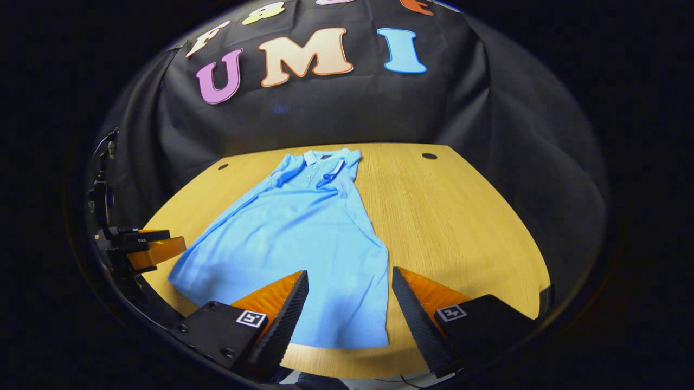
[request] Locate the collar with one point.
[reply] column 320, row 158
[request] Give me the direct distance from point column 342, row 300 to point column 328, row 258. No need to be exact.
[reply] Best guess: 3 in.
